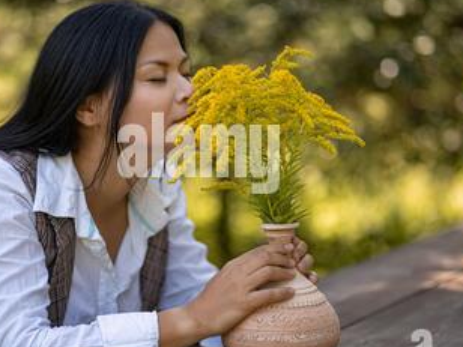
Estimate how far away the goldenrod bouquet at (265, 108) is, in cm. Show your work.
Endpoints: (202, 67), (298, 222)
Physical span ≈ 30.0 cm
Span in the image = sqrt((298 - 202)^2 + (222 - 67)^2) = 182 px
Focal length ≈ 870 px
Depth = focal length * physical span / span in the image = 870 * 30.0 / 182 = 143.4 cm
